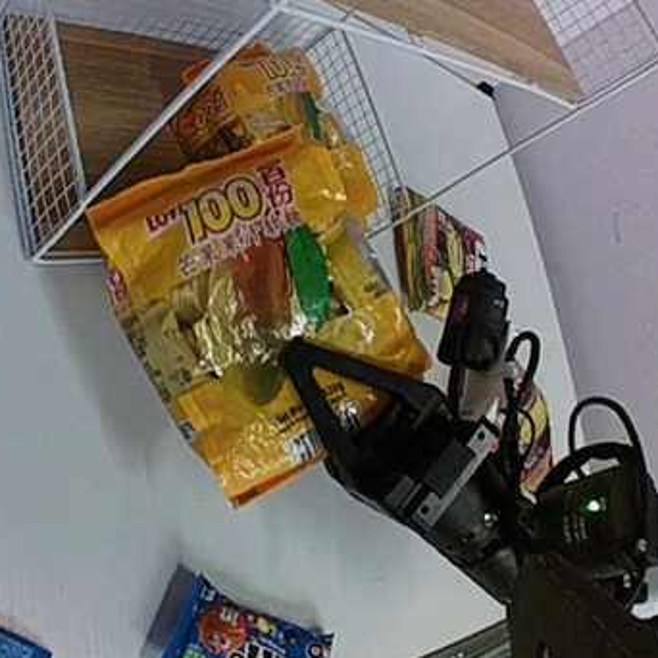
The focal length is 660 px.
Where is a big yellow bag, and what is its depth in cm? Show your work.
Position in the image: (239, 253)
Edges: (145, 367), (372, 257)
Size in the image = sqrt((372 - 145)**2 + (367 - 257)**2) = 252 px
True size ~ 13.2 cm
Distance from the camera = focal length * true size / size in the image = 660 * 13.2 / 252 = 34.6 cm
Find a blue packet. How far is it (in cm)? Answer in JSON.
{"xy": [226, 643], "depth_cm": 34.7}
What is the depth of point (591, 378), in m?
0.80
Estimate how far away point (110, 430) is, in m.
0.38
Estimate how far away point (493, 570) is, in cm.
31.2
